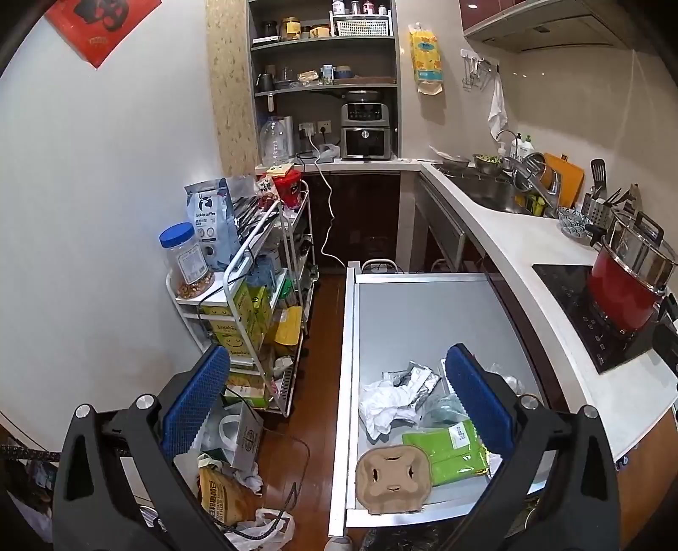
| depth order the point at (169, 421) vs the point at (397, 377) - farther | the point at (397, 377) |
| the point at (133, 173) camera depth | 16 inches |
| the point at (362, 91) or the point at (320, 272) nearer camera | the point at (362, 91) |
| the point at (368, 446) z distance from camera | 13 inches |
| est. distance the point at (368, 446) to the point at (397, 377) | 5 inches |
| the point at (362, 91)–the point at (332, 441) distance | 66 inches |
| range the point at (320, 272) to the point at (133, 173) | 55 inches |
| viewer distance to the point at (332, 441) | 37 inches |
